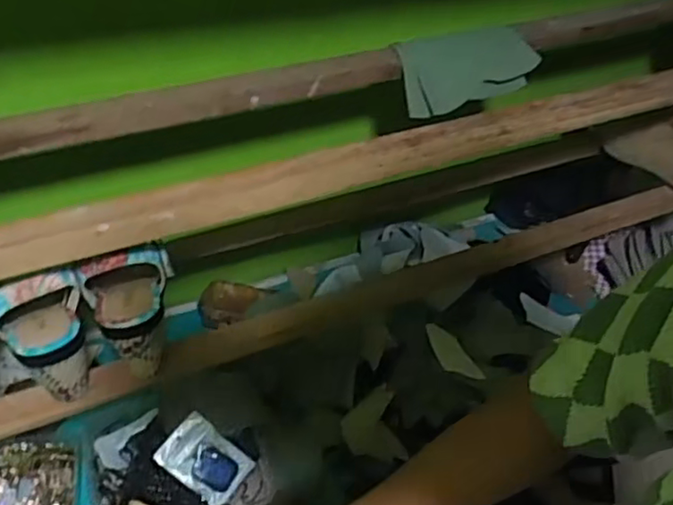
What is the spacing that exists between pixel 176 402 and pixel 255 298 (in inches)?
9.31

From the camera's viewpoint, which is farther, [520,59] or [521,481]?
[520,59]

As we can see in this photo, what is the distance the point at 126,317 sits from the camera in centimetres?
58.0

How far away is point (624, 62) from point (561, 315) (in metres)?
0.460

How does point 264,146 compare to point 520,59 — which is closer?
point 520,59

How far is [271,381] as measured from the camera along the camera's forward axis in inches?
34.96

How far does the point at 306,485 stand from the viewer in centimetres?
79.1

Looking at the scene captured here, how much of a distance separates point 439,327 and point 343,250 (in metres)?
0.265

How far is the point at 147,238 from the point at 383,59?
0.356 metres

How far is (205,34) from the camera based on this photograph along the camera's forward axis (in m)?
0.850

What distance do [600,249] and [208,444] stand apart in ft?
2.560

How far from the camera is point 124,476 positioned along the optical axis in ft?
2.599

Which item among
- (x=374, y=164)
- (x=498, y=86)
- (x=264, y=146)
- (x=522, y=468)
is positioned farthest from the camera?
(x=264, y=146)

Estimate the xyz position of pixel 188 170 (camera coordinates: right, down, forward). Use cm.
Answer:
(-21.1, -11.7, 92.7)

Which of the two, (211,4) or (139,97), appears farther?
(211,4)

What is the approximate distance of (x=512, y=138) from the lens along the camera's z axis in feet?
2.191

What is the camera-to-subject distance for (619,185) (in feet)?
4.147

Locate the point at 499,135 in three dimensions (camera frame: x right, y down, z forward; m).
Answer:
(0.163, -0.118, 0.653)

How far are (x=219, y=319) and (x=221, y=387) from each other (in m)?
0.154

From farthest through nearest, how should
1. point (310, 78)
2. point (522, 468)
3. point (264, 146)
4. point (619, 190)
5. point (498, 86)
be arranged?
1. point (619, 190)
2. point (264, 146)
3. point (498, 86)
4. point (310, 78)
5. point (522, 468)

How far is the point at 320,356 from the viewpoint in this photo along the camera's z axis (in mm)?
901

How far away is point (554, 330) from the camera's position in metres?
1.052

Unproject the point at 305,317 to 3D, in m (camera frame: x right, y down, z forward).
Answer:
(-0.034, 0.071, 0.711)
